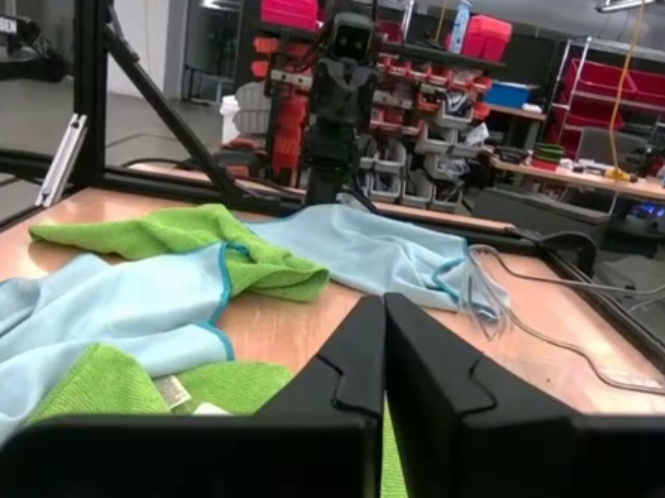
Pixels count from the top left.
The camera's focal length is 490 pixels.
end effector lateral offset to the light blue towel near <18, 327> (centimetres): left 23.4
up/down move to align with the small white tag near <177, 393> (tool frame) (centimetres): down 16.3
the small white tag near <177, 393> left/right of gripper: left
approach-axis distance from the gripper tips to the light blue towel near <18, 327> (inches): 7.8
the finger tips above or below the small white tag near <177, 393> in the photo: above
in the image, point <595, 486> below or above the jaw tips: below
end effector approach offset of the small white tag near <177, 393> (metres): 0.172
